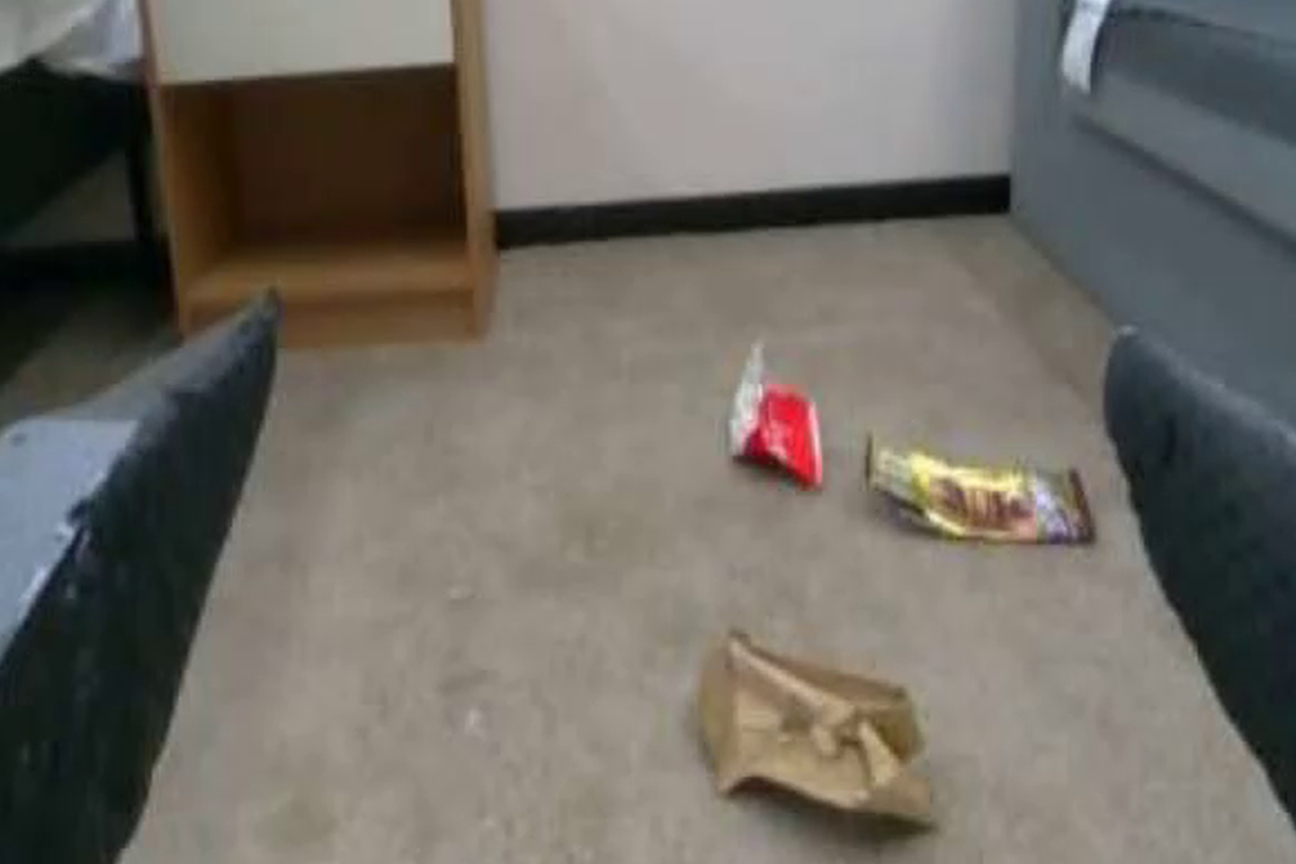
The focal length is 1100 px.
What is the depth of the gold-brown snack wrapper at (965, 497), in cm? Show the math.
Physical size ≈ 20.5 cm
Edge pixels: (868, 483), (1091, 517)
Size in the image = √((1091 − 868)² + (517 − 483)²) = 226 px
Depth = focal length × physical size / size in the image = 1100 × 20.5 / 226 = 99.8 cm
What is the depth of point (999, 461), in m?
1.13
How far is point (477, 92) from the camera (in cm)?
150.5
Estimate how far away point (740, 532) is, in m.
1.04
